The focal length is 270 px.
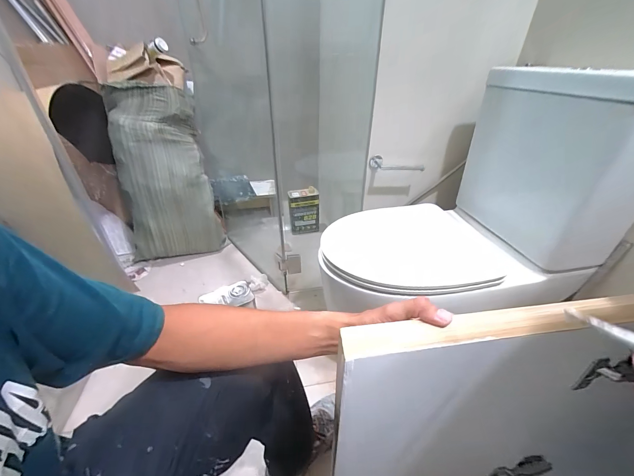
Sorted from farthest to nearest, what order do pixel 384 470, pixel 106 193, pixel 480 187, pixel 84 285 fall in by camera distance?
pixel 106 193 > pixel 480 187 > pixel 384 470 > pixel 84 285

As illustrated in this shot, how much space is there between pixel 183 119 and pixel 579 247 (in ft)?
5.440

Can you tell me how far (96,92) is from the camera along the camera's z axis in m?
1.360

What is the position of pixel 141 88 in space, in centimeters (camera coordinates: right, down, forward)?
(-86.6, -73.7, 135.3)

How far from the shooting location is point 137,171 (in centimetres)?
131.5

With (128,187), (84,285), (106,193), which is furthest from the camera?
(106,193)

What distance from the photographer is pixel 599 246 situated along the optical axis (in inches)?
24.96

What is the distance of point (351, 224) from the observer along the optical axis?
85.0 centimetres

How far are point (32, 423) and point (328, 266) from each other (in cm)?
53.4

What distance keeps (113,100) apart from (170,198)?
55.8cm

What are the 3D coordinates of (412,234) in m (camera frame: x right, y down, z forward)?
(0.296, -0.010, 0.852)

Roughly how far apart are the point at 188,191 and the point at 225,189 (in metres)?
0.429

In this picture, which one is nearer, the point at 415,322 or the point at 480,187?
the point at 415,322

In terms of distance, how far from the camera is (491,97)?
710 mm

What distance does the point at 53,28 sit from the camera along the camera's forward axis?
1.454 meters

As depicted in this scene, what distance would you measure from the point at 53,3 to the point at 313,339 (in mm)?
2198

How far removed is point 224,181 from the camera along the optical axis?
5.850 feet

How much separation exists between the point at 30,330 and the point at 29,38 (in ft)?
6.973

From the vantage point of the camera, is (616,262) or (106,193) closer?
(616,262)

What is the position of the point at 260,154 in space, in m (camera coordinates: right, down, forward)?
(-0.381, -0.563, 1.842)

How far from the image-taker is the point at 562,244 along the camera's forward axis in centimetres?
68.0

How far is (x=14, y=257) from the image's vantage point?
22.6cm

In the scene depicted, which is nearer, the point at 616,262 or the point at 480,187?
the point at 616,262
